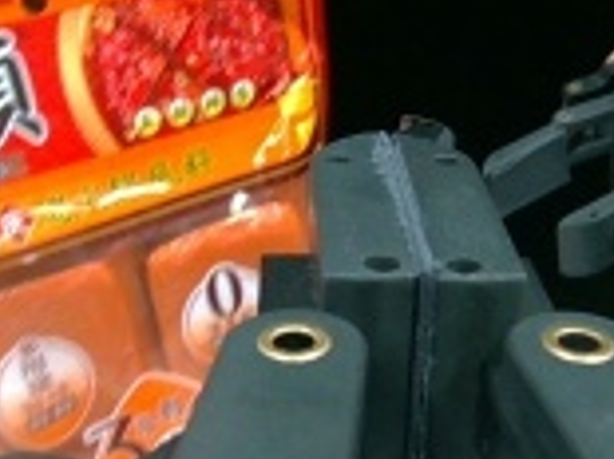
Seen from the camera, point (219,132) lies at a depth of 0.294 metres.
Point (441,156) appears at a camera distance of 0.128 metres.
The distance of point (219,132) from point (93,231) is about 0.054 metres.
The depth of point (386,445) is 0.092 metres.
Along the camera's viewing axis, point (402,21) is 0.982 metres out.
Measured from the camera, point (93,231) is 0.277 metres away.
